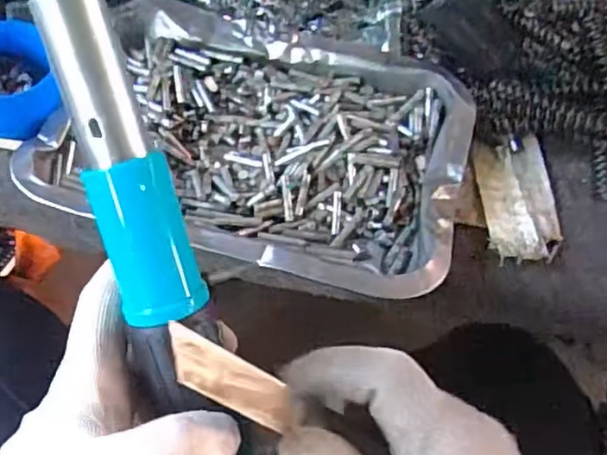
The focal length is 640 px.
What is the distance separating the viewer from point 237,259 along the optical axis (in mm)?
340

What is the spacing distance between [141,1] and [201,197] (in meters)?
0.17

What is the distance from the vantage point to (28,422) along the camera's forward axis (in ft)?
0.69

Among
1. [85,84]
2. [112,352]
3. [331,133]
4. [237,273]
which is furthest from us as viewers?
[331,133]

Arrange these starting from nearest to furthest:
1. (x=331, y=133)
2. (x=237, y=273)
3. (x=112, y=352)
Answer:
(x=112, y=352)
(x=237, y=273)
(x=331, y=133)

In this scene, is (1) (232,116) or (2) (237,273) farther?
(1) (232,116)

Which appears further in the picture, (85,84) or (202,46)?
(202,46)

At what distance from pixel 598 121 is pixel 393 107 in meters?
0.12

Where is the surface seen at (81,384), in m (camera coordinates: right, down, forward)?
(-0.079, 0.056, 0.215)

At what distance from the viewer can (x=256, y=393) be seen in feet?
0.72

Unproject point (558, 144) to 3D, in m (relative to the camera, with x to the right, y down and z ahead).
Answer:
(0.162, -0.053, 0.452)

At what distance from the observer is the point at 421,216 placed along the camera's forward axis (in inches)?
14.91

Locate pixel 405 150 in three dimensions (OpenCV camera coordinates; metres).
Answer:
(0.061, -0.047, 0.418)

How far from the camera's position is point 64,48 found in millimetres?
198

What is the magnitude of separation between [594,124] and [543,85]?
3.9 centimetres

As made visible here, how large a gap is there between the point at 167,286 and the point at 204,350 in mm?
30

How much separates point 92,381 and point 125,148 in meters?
0.08

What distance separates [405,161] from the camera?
1.357ft

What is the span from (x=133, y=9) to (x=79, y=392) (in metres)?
0.31

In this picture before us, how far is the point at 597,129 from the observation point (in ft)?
1.44

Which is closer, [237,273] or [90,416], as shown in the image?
[90,416]

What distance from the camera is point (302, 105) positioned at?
43.8 centimetres

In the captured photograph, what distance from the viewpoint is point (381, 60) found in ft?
1.46
